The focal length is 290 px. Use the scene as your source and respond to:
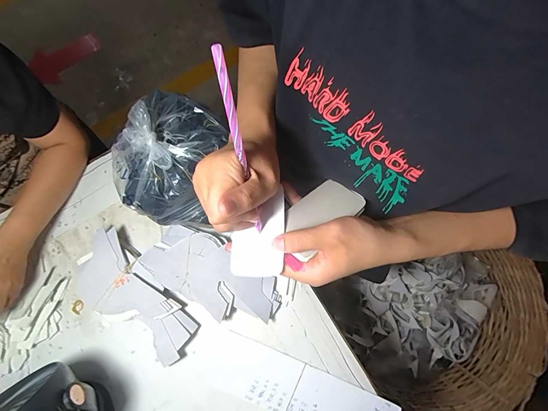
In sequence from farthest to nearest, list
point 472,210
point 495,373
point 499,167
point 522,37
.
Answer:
point 495,373
point 472,210
point 499,167
point 522,37

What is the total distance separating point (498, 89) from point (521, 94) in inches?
0.50

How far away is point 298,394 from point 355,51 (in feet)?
1.683

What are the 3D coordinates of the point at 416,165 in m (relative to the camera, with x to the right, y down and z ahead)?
(0.123, -0.035, 0.249)

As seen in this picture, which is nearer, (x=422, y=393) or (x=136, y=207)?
(x=136, y=207)

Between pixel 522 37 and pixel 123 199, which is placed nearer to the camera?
pixel 522 37

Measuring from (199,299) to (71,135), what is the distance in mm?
388

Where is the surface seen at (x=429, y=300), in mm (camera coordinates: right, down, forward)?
(485, 295, 895)

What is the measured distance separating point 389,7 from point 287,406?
1.819ft

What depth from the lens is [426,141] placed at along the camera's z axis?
22.7 cm

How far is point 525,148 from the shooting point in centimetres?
19.9

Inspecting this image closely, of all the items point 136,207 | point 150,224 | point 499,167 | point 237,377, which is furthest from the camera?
point 150,224

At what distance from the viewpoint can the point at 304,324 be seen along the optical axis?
510 millimetres

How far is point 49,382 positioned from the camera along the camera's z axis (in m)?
0.349

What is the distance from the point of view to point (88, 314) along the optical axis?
52.2cm

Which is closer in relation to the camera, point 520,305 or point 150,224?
point 150,224

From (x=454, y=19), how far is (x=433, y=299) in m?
0.916

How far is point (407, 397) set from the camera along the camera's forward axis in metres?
0.848

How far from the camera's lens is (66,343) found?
0.514 metres

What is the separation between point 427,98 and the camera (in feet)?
0.679

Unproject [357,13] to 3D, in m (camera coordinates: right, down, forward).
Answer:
(0.060, -0.139, 0.208)

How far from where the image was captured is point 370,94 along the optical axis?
23.5cm

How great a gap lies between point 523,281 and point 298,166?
0.902 metres
